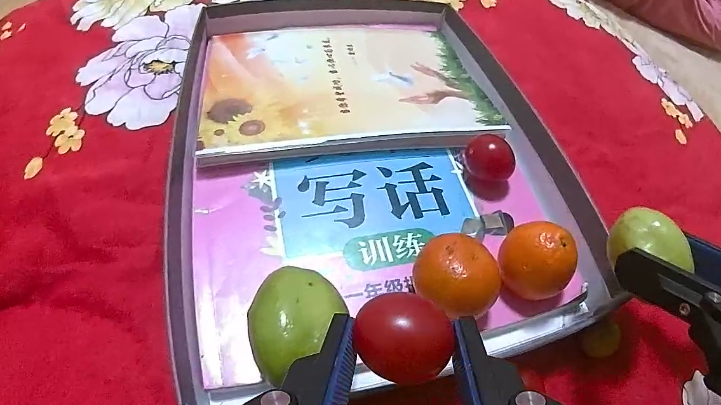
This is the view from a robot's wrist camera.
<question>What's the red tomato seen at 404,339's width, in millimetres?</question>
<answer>31 mm.</answer>
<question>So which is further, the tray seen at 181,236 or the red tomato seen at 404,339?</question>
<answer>The tray.</answer>
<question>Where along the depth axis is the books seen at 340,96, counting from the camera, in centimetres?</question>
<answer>25.2 cm.</answer>
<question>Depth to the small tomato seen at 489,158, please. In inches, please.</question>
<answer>9.1 in.</answer>
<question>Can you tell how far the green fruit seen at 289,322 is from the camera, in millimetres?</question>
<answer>137 mm.</answer>
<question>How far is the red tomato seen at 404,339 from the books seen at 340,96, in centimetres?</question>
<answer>19.2 cm.</answer>
